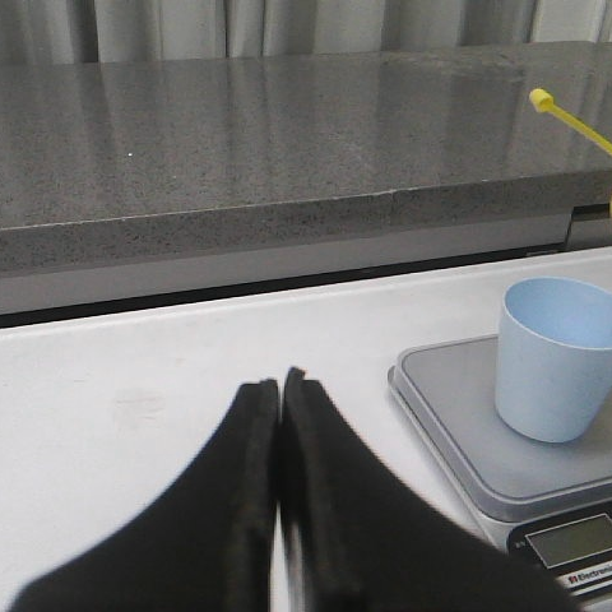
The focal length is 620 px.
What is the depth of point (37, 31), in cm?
104.1
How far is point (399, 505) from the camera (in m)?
0.08
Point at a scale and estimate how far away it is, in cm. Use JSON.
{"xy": [590, 506], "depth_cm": 36.9}
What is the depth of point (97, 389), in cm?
48.5
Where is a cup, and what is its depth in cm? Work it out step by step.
Position in the image: (551, 395)
Opposite edges: (515, 428), (587, 283)
Span in pixels = √((587 - 515)² + (428 - 283)²) = 162 px
Actual span ≈ 10.0 cm
Depth = focal length × actual span / span in pixels = 620 × 10.0 / 162 = 38.3 cm
